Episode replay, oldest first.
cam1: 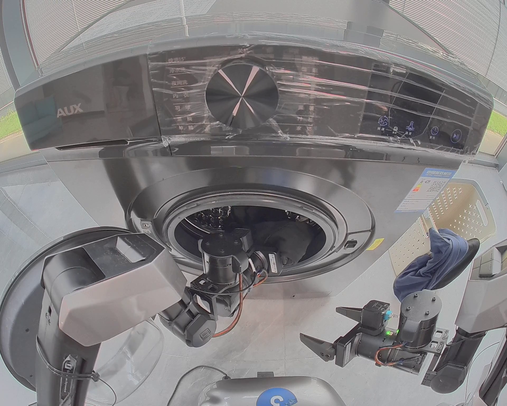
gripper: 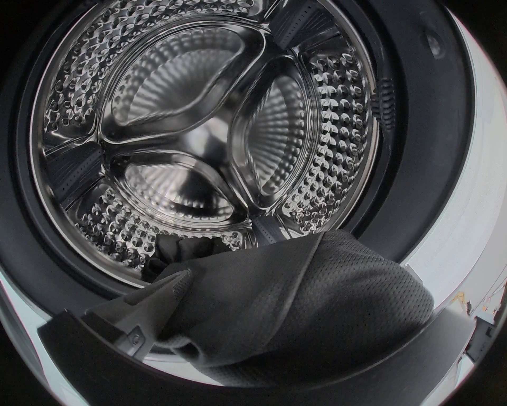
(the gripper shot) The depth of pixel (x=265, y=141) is 11.0 inches.
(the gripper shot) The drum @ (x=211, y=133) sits 8.9 inches from the camera.
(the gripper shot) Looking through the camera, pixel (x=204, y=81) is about 7.2 inches away.
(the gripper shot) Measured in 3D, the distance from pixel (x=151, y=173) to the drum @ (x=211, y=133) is 6.7 inches.
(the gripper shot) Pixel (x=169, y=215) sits 12.8 inches from the camera.
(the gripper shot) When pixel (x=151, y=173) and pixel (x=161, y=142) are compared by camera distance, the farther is pixel (x=151, y=173).
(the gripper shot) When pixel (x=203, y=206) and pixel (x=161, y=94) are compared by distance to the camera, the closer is pixel (x=161, y=94).
